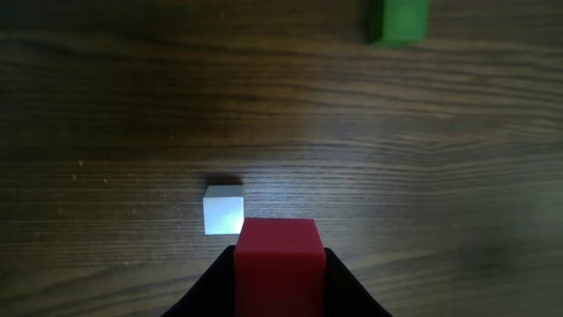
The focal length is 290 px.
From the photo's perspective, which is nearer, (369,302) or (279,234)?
(369,302)

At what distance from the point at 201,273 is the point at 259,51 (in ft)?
0.514

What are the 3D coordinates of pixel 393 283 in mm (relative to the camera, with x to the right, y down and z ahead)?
(98, 104, 237)

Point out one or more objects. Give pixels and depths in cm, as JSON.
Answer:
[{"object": "red cube", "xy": [280, 268], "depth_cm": 8.1}, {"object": "green cube", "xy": [398, 20], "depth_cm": 17.5}, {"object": "white cube", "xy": [224, 214], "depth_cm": 18.0}]

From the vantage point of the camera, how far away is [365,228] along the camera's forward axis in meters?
0.225

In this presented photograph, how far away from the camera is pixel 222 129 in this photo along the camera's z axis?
0.200 meters

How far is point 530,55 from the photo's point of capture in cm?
21.3

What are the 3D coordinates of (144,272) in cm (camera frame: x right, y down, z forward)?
(-10.0, 8.6, 21.5)

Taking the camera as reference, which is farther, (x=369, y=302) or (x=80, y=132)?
(x=80, y=132)

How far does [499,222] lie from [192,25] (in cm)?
28.4

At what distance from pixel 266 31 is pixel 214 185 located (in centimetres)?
11.3

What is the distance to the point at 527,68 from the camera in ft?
0.703

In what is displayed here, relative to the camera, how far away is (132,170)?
20.0cm

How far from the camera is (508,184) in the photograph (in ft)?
0.756

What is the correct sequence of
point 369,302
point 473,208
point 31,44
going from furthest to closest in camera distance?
point 473,208 → point 31,44 → point 369,302

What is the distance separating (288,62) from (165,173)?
11.7cm

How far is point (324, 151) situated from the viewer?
8.28 inches

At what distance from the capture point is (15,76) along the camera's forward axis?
18.3 centimetres
